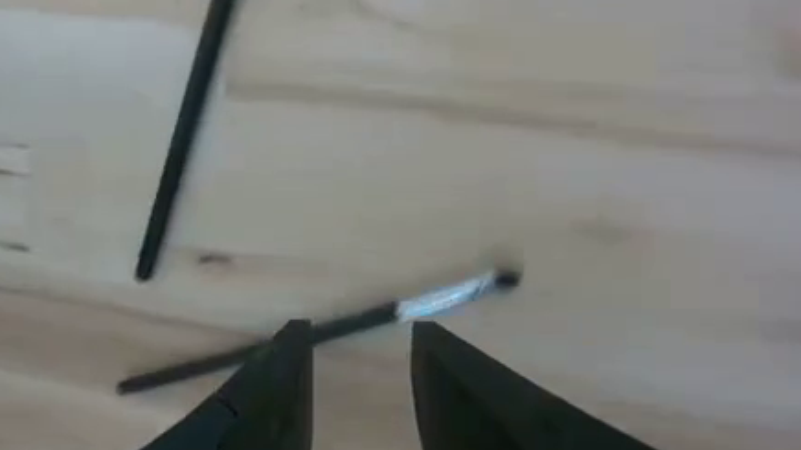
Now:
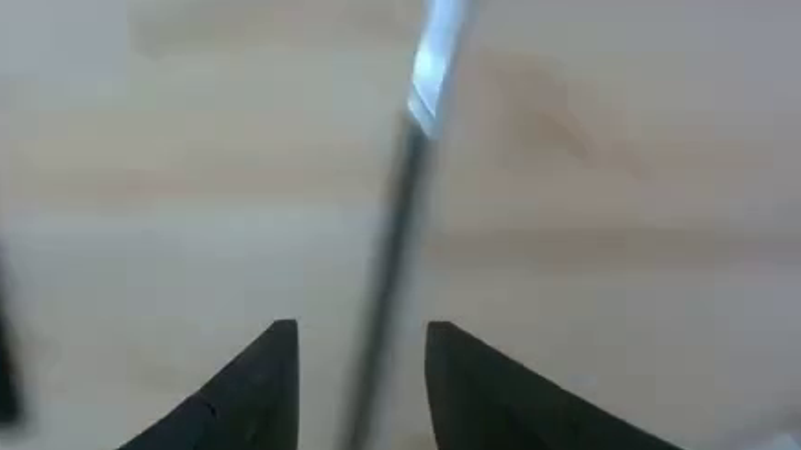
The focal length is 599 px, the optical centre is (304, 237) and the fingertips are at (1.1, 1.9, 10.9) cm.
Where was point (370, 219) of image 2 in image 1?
[189, 44]
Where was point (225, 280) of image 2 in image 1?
[54, 89]
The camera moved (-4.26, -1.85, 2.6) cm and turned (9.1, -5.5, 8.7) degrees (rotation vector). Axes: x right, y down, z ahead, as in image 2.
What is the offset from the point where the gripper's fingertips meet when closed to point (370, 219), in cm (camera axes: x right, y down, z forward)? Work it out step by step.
In image 1: (189, 44)
Lens distortion: small
Without the rotation = (189, 44) rotated by (-9.1, 5.5, -8.7) degrees = (231, 161)
Parallax in x = 231 - 370 = -139 px
Pixels from centre = 231 - 304 = -73 px
Depth = (focal length * move right - pixels from centre * move ahead) / parallax = (599 * (-4.26) - (-73) * 2.6) / (-139) = (-2551.74 - (-189.8)) / (-139) = -2361.94 / (-139) = 17.0 cm
Right of the camera = (x - centre x) * depth / focal length = (370 - 304) * 17.0 / 599 = 1.9 cm
Down from the camera = (y - centre y) * depth / focal length = (219 - 237) * 17.0 / 599 = -0.5 cm
Offset = (right, down, depth) - fingertips = (1.9, -0.5, 17.0) - (1.1, 1.9, 10.9) = (0.8, -2.4, 6.1) cm
Would closing now pinch that exact spot? no
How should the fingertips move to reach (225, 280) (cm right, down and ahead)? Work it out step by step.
In image 1: (54, 89)
Lens distortion: small
Without the rotation = (54, 89) rotated by (-9.1, 5.5, -8.7) degrees = (112, 223)
Parallax in x = 112 - 225 = -113 px
Pixels from centre = 112 - 304 = -192 px
Depth = (focal length * move right - pixels from centre * move ahead) / parallax = (599 * (-4.26) - (-192) * 2.6) / (-113) = (-2551.74 - (-499.2)) / (-113) = -2052.54 / (-113) = 18.2 cm
Right of the camera = (x - centre x) * depth / focal length = (225 - 304) * 18.2 / 599 = -2.4 cm
Down from the camera = (y - centre y) * depth / focal length = (280 - 237) * 18.2 / 599 = 1.3 cm
Offset = (right, down, depth) - fingertips = (-2.4, 1.3, 18.2) - (1.1, 1.9, 10.9) = (-3.5, -0.6, 7.3) cm
Would closing now pinch that exact spot? no
